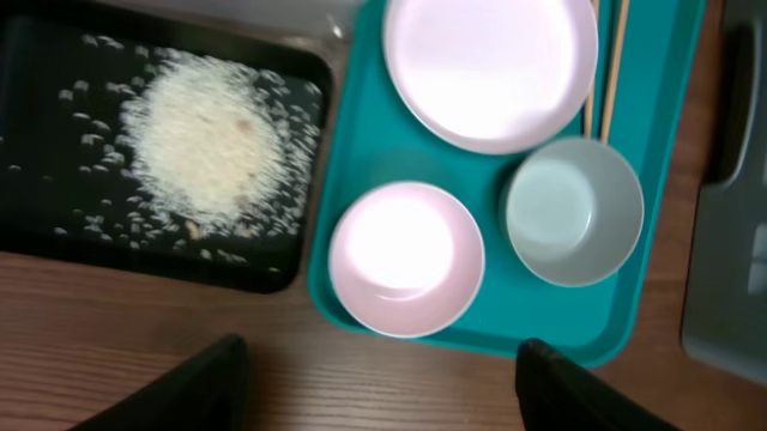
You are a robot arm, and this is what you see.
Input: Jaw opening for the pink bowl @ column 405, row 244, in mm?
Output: Best guess: 120 mm.
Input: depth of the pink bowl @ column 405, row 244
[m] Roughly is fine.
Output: Roughly 0.34 m from the viewpoint.
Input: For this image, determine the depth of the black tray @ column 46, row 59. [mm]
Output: Roughly 302 mm from the viewpoint.
